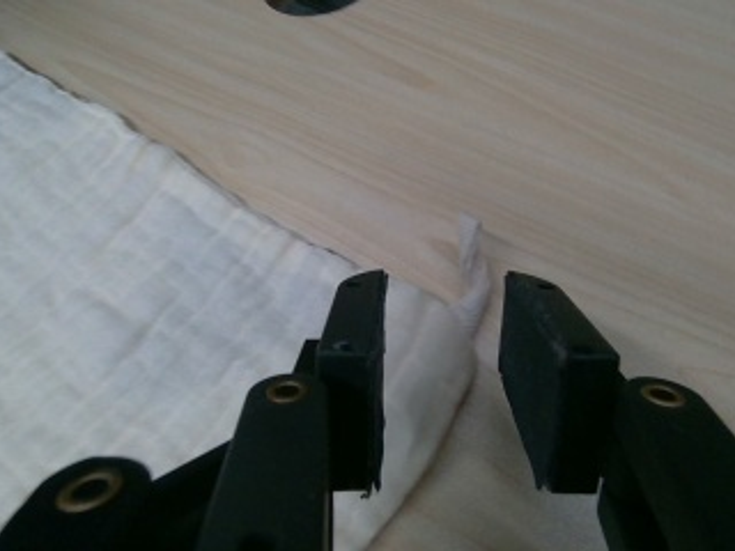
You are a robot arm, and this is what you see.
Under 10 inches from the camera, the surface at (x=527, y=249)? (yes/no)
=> Yes
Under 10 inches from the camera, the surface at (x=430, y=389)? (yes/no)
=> Yes
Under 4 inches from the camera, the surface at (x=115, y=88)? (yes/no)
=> No
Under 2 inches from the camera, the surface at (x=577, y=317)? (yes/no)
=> No
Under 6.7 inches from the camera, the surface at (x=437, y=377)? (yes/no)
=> Yes
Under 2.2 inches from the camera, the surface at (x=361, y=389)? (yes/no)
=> No
